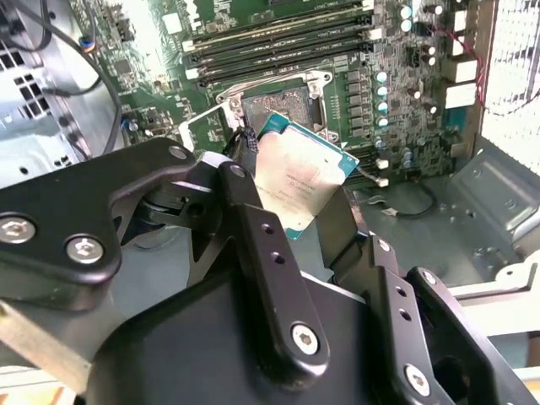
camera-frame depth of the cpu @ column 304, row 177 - 15.3 cm
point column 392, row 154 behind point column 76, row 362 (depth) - 26.7 cm
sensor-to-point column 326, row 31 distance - 26.6 cm
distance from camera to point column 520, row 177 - 22.7 cm
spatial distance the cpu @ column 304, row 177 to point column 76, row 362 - 11.4 cm
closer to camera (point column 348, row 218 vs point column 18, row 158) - Point column 348, row 218
